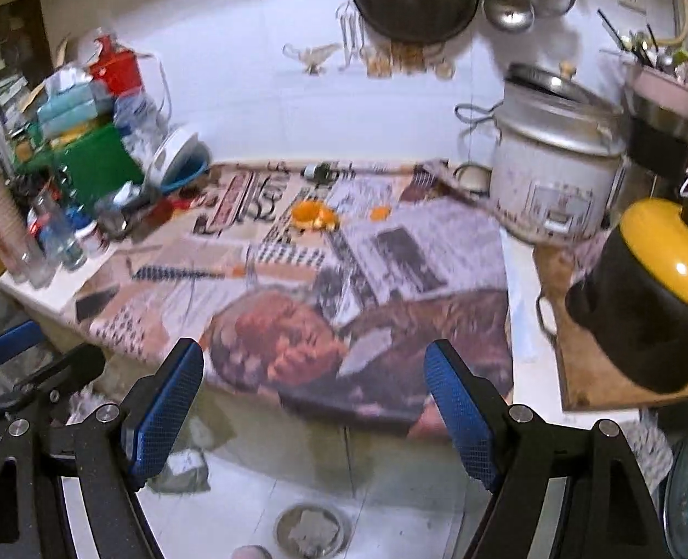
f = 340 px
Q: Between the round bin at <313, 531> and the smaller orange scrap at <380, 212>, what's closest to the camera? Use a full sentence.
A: Measured from the camera, the closer of the round bin at <313, 531> and the smaller orange scrap at <380, 212> is the smaller orange scrap.
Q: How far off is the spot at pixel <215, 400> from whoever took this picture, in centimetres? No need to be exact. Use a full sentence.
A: The distance between the lens and the spot at pixel <215, 400> is 54 centimetres.
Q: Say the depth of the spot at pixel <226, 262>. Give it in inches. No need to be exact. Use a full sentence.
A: Measured from the camera, the spot at pixel <226, 262> is 22 inches away.
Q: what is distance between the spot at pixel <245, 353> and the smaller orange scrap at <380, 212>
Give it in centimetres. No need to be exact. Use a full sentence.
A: The Euclidean distance from the spot at pixel <245, 353> to the smaller orange scrap at <380, 212> measures 38 centimetres.
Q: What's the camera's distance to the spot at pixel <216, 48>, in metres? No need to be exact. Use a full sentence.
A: The spot at pixel <216, 48> lies at roughly 0.63 metres from the camera.
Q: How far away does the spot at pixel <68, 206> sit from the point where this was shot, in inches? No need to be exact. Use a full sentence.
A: The spot at pixel <68, 206> has a depth from the camera of 24 inches.
